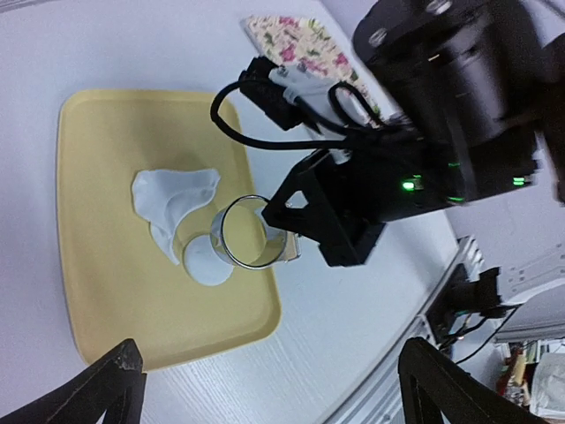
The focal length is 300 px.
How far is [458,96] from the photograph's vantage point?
0.096 metres

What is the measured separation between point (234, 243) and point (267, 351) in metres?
0.130

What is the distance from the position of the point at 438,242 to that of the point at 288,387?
434mm

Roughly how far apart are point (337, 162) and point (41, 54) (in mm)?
384

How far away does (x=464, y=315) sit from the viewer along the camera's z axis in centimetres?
49.5

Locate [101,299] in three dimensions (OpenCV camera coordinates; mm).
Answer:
(-166, 88, 244)

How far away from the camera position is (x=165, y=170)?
1.022 ft

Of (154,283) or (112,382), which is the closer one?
(112,382)

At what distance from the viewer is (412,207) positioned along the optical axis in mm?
156

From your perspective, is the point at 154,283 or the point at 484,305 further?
the point at 484,305

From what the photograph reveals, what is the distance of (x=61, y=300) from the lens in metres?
0.225

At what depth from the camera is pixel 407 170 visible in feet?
0.466

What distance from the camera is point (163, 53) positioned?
36.1cm

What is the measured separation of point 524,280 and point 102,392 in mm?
552

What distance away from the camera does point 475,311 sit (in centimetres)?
45.2

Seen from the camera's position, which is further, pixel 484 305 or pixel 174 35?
pixel 484 305

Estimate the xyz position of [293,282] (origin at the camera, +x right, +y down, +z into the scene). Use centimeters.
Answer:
(2.3, 9.2, 36.1)
